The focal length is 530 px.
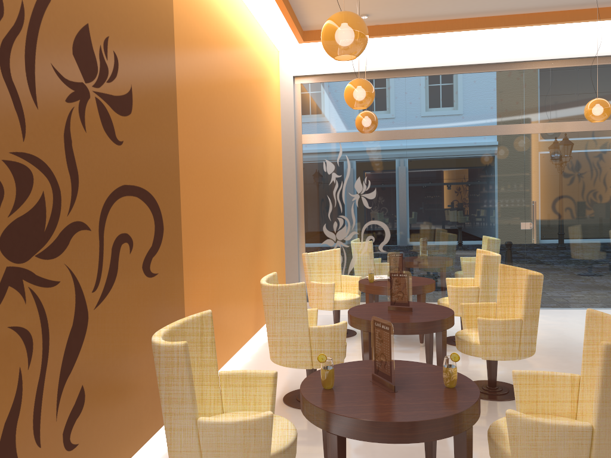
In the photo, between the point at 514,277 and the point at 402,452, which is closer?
the point at 402,452

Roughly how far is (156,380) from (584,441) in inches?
99.9

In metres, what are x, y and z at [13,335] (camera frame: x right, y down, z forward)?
(-1.21, 0.44, 2.19)

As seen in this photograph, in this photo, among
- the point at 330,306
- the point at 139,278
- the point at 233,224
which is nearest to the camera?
the point at 139,278

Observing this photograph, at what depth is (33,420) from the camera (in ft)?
7.57

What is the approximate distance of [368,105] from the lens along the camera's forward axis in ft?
16.6

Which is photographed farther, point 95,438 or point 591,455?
point 95,438

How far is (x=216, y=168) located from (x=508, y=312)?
2.89 metres

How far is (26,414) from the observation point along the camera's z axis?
2.26 metres

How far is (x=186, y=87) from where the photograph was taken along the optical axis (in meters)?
4.16

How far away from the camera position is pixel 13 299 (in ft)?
7.21

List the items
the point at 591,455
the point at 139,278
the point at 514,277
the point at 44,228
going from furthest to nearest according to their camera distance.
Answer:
the point at 514,277, the point at 139,278, the point at 44,228, the point at 591,455

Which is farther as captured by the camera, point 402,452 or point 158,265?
point 158,265

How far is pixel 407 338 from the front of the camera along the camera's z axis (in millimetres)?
6153

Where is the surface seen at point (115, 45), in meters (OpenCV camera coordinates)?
(-1.10, -1.07, 3.08)

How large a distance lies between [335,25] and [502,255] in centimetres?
539

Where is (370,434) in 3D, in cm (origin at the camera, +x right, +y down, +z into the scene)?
(27, 86, 221)

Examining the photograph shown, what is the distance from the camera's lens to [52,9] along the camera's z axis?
8.19ft

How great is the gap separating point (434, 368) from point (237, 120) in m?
3.61

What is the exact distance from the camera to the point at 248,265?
19.4 ft

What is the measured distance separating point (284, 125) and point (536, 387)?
5.85 m

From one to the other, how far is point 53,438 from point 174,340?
69cm

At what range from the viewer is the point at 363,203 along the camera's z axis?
7869mm
